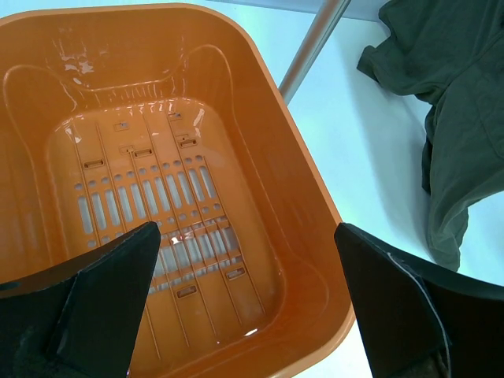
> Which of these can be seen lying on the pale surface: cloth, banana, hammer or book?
Cloth
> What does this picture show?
Two black gripper fingers are held over an empty plastic basket on a pale surface, with a metal pole and a dark cloth nearby.
> how far forward must the claw go to be level with the orange basket at <299, 181>
I need it in cm.
13
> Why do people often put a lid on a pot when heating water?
A lid keeps heat in, so the water boils sooner.
> How far do I shift left or right to line up with the orange basket at <299, 181>? I need it in cm. Positive means right.
5
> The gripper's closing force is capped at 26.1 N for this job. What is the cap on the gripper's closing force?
26.1 N
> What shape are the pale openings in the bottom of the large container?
They are narrow, elongated slots.
